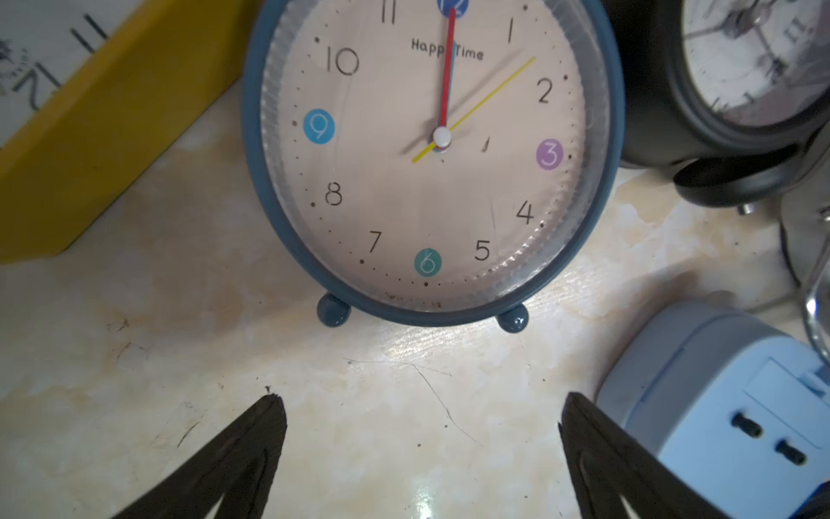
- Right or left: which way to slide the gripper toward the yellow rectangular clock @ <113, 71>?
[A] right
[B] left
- B
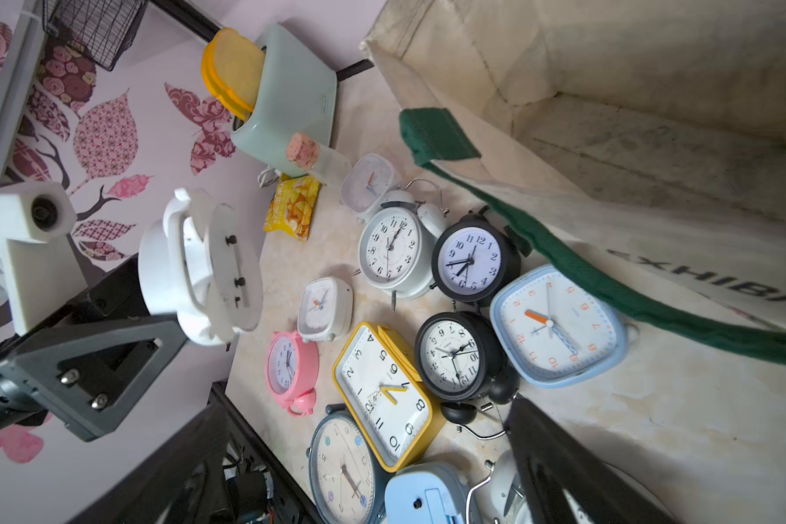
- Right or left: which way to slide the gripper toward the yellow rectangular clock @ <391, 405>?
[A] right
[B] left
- A
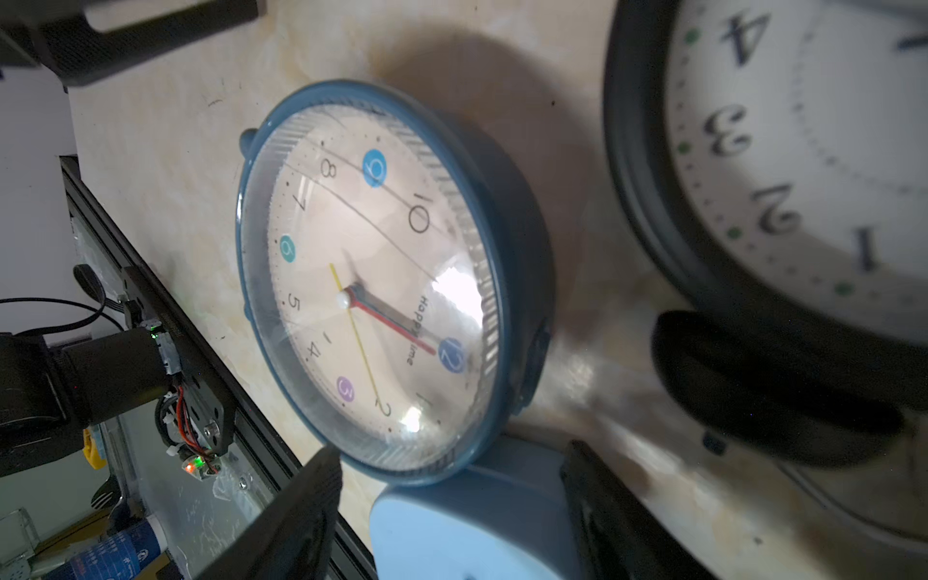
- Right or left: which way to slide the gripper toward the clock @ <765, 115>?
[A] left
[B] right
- B
